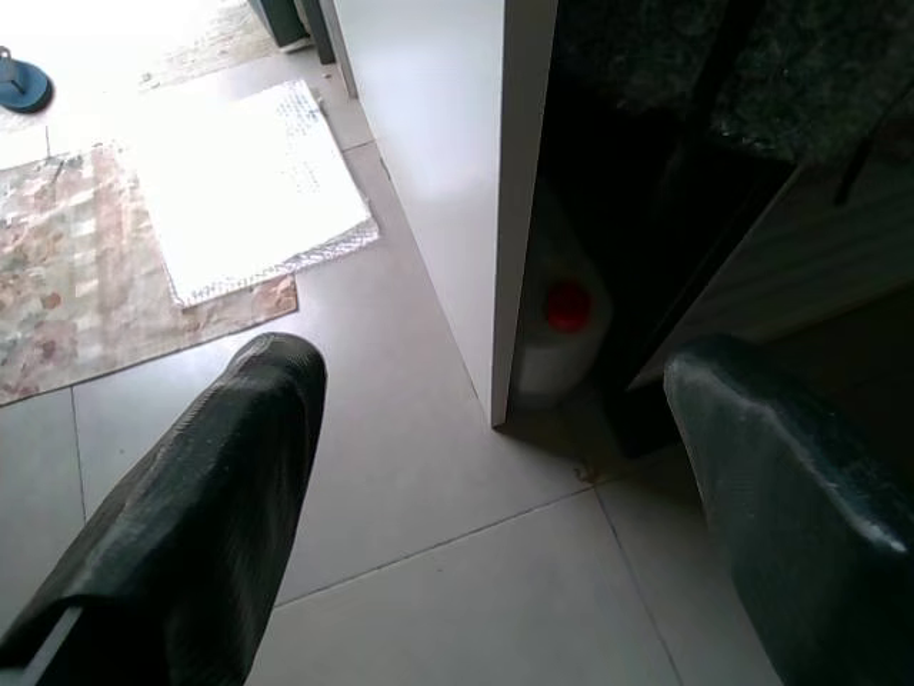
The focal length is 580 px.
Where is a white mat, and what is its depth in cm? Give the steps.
Pixel: (242, 187)
Edges: (148, 208), (337, 145)
Apparent size = √((337 − 148)² + (208 − 145)²) = 199 px
Real size ≈ 29.8 cm
Depth = focal length × real size / apparent size = 580 × 29.8 / 199 = 86.9 cm
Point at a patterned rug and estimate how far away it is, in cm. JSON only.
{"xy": [84, 272], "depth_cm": 82.3}
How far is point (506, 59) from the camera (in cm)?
18.9
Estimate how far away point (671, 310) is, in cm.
48.5
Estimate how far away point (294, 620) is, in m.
0.64
